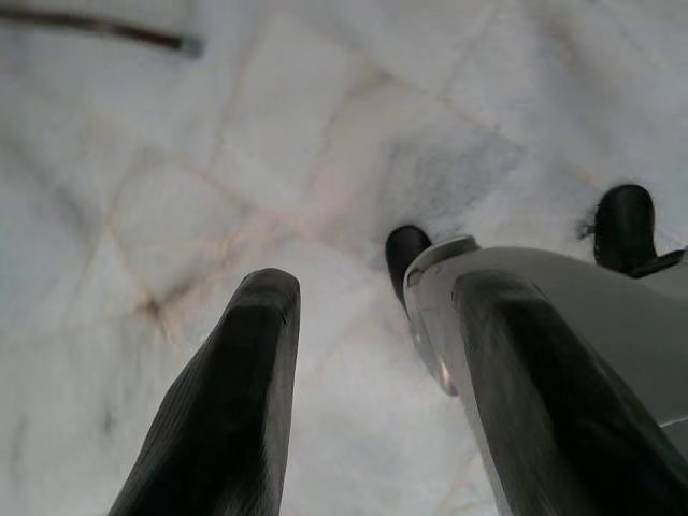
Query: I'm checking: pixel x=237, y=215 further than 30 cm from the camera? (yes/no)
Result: Yes.
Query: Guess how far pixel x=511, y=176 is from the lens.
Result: 60.1 cm.
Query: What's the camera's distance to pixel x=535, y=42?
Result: 58.1 cm.
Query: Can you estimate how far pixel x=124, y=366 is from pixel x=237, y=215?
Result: 30.0 cm.
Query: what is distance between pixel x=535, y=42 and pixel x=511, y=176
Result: 17.9 cm.
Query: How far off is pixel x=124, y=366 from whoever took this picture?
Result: 67.8 cm.
